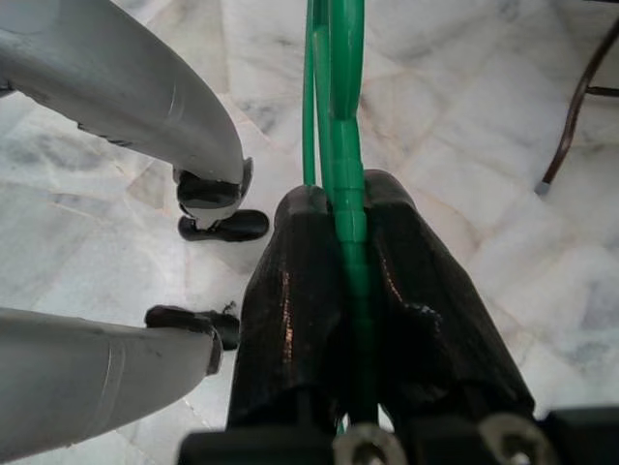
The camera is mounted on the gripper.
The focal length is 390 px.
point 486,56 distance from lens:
0.85 m
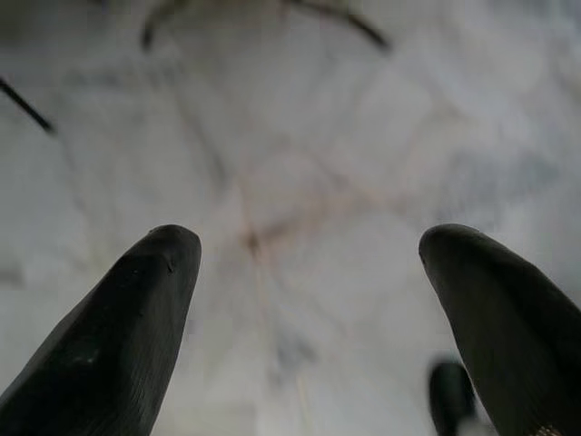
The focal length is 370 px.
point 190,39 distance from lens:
0.91 m
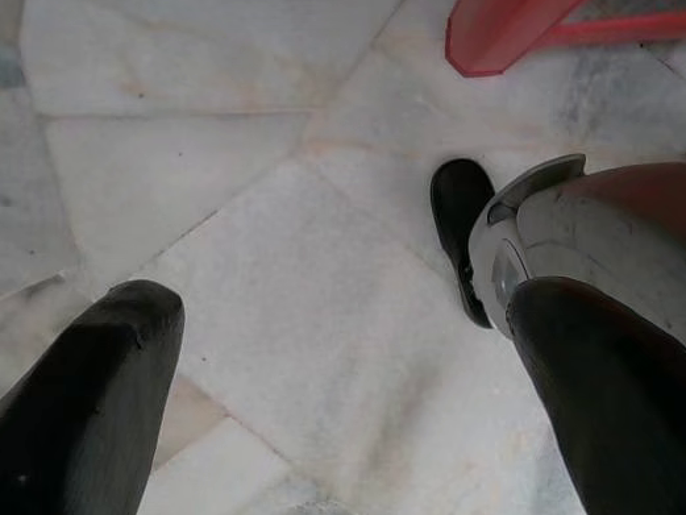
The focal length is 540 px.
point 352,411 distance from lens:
0.66 m
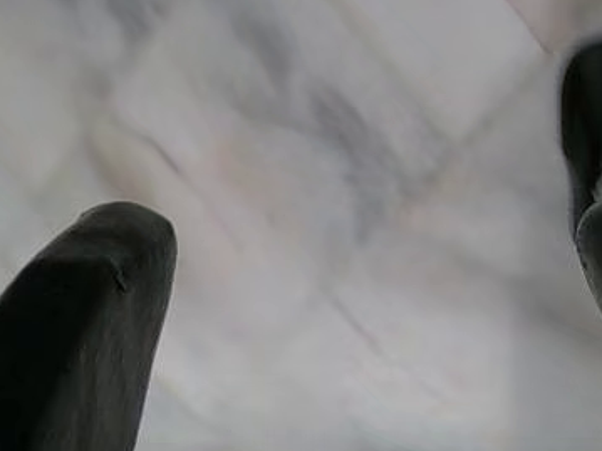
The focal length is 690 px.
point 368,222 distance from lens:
0.62 m
